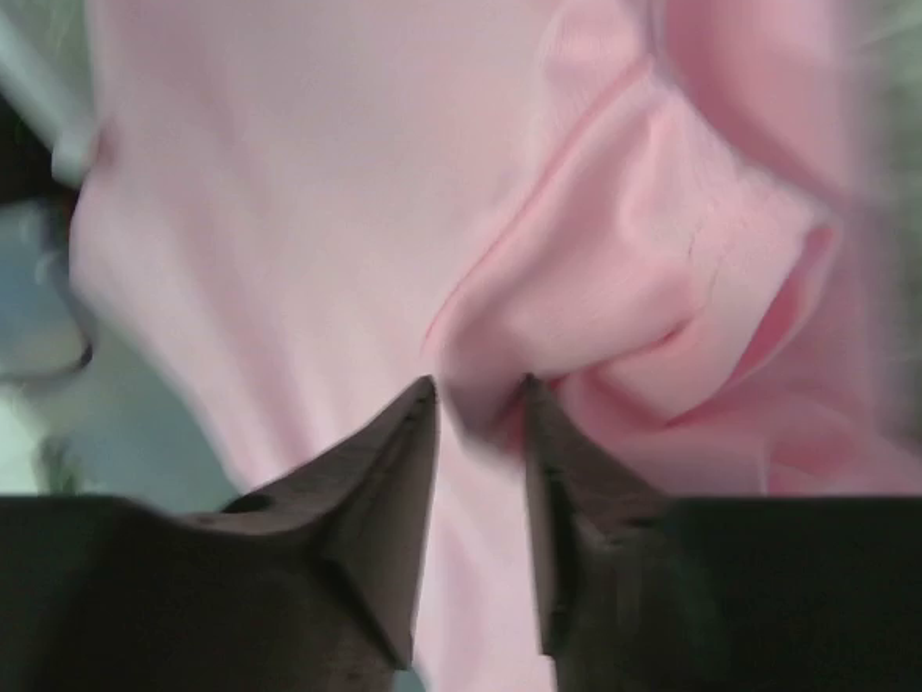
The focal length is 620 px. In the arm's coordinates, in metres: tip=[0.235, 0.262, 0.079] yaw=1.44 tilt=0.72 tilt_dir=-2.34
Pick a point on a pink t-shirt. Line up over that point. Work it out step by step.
Pink t-shirt: at (295, 96)
Spot straight below the gripper: (478, 389)
Error right in the image: about -0.134 m
Error up in the image: about 0.052 m
Image right, in the arm's axes = (cos(yaw), sin(yaw)) = (cos(1.44), sin(1.44)) = (0.130, 0.991)
Image up, in the arm's axes = (-sin(yaw), cos(yaw)) = (-0.991, 0.130)
Move = error right * image right + error up * image up = -0.134 * (0.130, 0.991) + 0.052 * (-0.991, 0.130) = (-0.069, -0.126) m
New position = tip + move = (0.235, 0.262) + (-0.069, -0.126) = (0.166, 0.136) m
Length of the move = sqrt((-0.069)^2 + (-0.126)^2) = 0.144 m
Lined up before moving (within 0.02 m)? 0.144 >= 0.02, so no
